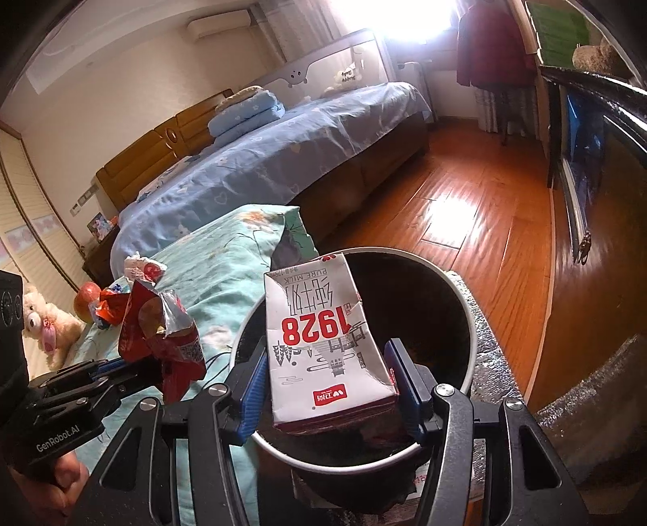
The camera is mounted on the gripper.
Question: From where the camera sits, does the surface at (378, 358) lie nearer than the surface at (206, 193)?
Answer: Yes.

Question: From the camera's point of view, which is nearer: the surface at (287, 482) or the surface at (193, 153)?
Answer: The surface at (287, 482).

Question: The surface at (449, 392) is it farther from camera than the surface at (142, 381)?
Answer: No.

Question: Depth estimate for the surface at (386, 487), please. Measure in metres. Roughly is fine.
Answer: Around 0.12 m.

Question: Taking depth into account, what's the distance between the surface at (287, 482) and the surface at (142, 381)? Measure in metres. Roughly is fine.
Answer: Around 0.12 m.

Question: Give the 3D distance separating the surface at (206, 193) and the surface at (449, 392). Measure in metres. Roughly is fine.
Answer: Around 0.71 m.

